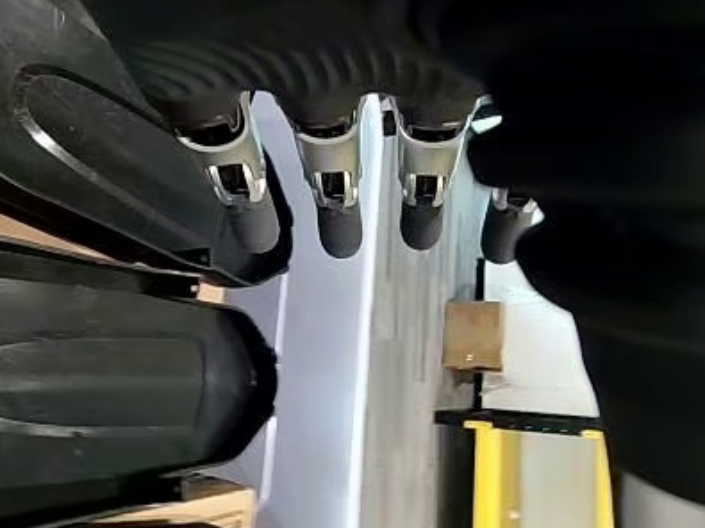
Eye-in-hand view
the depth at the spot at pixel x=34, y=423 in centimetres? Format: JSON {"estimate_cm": 32.3}
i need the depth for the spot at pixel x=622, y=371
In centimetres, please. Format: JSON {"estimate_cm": 5.6}
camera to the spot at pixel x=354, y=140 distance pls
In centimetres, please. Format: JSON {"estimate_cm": 15.3}
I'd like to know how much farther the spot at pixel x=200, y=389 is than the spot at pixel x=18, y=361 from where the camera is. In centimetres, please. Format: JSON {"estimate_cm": 13.0}
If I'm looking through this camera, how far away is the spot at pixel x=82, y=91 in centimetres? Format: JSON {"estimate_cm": 35.3}
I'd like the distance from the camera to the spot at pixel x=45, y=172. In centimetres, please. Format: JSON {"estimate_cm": 32.7}
